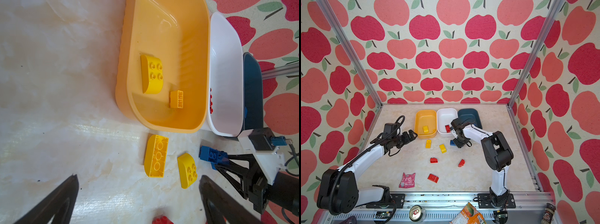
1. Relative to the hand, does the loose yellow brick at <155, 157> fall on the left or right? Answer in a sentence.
With respect to the fingers, the loose yellow brick at <155, 157> is located on the right.
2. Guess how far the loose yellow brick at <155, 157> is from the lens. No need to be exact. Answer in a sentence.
The range from the camera to the loose yellow brick at <155, 157> is 21 cm.
